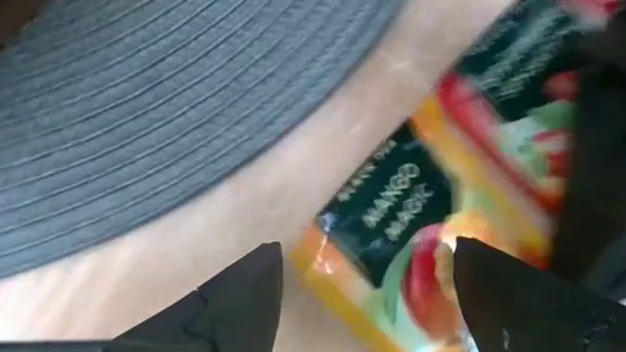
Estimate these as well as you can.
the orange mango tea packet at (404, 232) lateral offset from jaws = right by 1 centimetre
